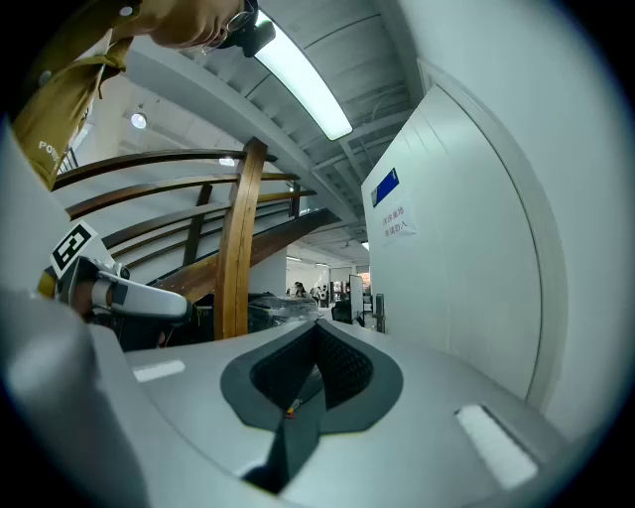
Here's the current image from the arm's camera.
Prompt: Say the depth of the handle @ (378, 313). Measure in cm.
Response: 87.1

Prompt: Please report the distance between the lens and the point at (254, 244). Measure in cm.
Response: 107.3

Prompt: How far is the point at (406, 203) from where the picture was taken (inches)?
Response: 26.7

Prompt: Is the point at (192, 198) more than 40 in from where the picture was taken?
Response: Yes.

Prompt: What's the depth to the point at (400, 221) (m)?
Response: 0.726

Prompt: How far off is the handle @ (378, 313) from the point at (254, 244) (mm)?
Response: 983

